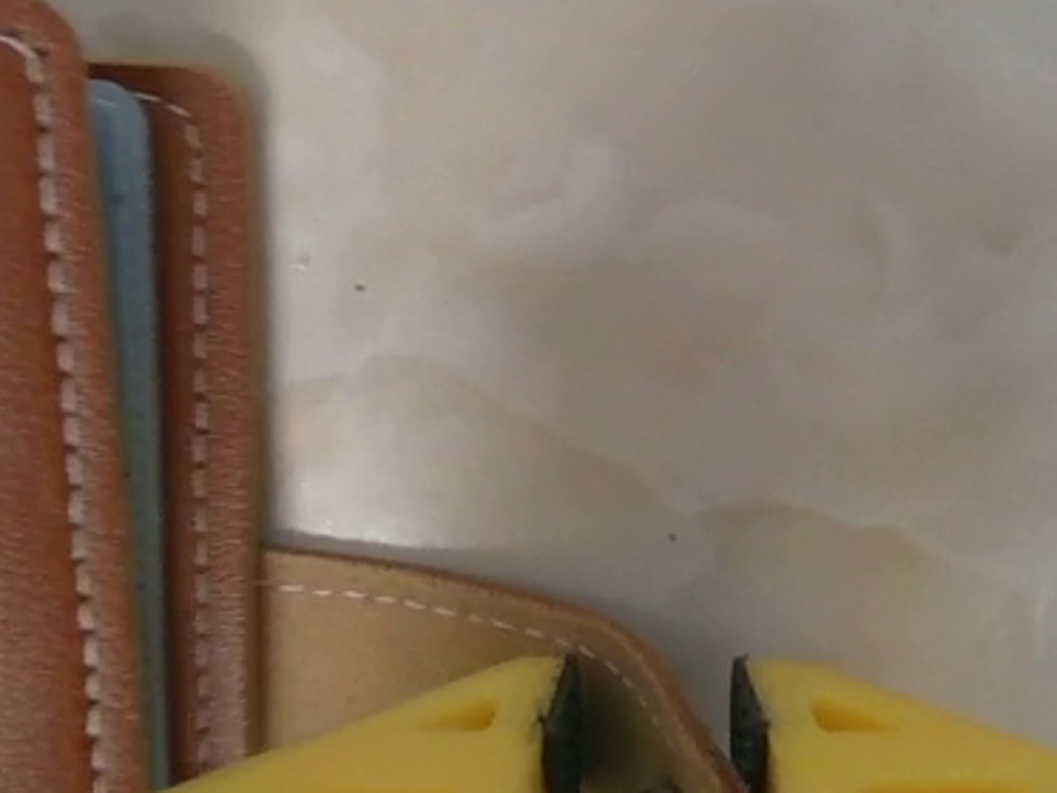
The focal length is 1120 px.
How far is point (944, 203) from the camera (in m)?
0.09
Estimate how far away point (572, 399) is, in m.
0.09
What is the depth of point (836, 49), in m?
0.09
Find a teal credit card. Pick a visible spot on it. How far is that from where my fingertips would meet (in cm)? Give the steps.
Where the fingertips would meet: at (661, 713), depth ≈ 9.3 cm
Teal credit card: at (120, 123), depth ≈ 8.3 cm
Forward = object depth - fingertip depth = 8.3 - 9.3 = -1.0 cm
Right of the fingertips ≈ -4.0 cm
Down from the fingertips ≈ -4.8 cm
Distance = sqrt(forward^2 + right^2 + down^2) = sqrt((-1.0)^2 + (-4.0)^2 + (-4.8)^2) = 6.3 cm
